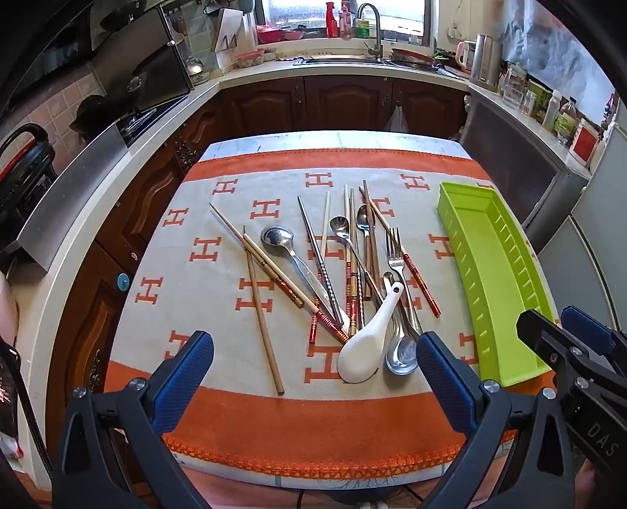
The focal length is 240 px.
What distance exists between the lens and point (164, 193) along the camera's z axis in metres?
0.537

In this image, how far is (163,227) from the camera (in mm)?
370

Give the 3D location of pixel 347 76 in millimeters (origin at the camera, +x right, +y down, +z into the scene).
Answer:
(140, -757, 739)

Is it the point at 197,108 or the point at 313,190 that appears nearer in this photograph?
the point at 313,190

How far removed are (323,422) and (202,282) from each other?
228mm

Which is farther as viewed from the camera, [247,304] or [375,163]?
[375,163]

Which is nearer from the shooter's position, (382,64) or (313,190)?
(313,190)

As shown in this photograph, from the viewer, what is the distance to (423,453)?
0.547 feet

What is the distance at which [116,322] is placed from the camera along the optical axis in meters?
0.367

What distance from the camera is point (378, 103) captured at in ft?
2.721

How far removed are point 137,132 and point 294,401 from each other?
0.745 meters

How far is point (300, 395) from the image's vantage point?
217mm

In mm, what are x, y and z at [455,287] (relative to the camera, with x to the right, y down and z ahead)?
(184, 29, 270)

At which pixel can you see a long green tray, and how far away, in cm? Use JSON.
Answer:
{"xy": [490, 266], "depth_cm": 27.9}

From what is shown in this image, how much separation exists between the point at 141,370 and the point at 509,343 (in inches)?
18.45

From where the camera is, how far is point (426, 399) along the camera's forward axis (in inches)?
7.89

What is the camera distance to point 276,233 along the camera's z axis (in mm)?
330

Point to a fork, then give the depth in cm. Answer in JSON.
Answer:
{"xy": [396, 255], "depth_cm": 30.1}

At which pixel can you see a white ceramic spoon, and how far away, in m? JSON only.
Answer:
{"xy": [365, 349], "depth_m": 0.219}

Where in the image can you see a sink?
[353, 59]

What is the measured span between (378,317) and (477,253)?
0.196 m
